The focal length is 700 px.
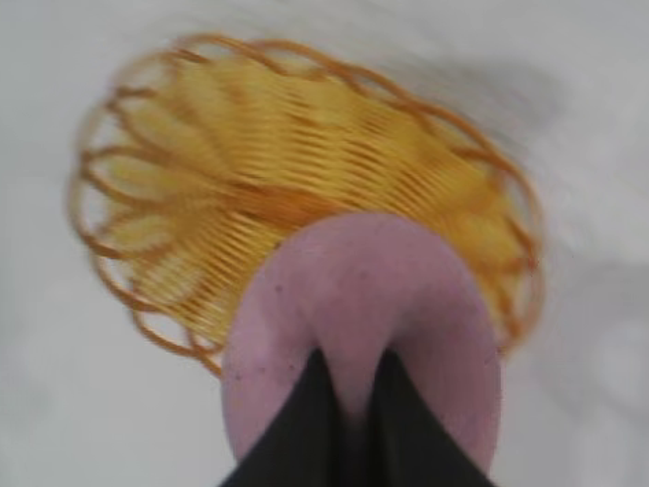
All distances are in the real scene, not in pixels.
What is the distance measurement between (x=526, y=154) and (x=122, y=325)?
19.8 cm

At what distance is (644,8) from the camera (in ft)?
0.911

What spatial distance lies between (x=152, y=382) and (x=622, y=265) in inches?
8.40

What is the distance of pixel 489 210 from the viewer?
10.71 inches

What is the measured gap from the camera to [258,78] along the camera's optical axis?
11.13 inches

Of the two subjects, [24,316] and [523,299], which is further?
[24,316]

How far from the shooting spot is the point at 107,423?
338 millimetres

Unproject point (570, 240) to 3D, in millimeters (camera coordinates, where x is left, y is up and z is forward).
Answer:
(-102, 1, 290)

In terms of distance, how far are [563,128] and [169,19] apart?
0.178m

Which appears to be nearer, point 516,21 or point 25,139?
point 516,21

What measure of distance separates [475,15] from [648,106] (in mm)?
80

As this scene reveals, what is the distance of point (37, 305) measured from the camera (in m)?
0.341

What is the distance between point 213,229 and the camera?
0.291 meters

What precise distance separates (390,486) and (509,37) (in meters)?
0.246

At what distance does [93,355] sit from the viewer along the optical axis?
0.337 m

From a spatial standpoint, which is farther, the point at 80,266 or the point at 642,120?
the point at 80,266

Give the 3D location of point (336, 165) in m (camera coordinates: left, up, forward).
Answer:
(-0.005, 0.031, 0.275)

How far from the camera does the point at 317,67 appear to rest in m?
0.305

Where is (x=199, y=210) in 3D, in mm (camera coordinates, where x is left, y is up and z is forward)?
(51, 14, 291)

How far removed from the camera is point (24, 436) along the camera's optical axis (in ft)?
1.141

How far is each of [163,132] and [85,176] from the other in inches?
2.15
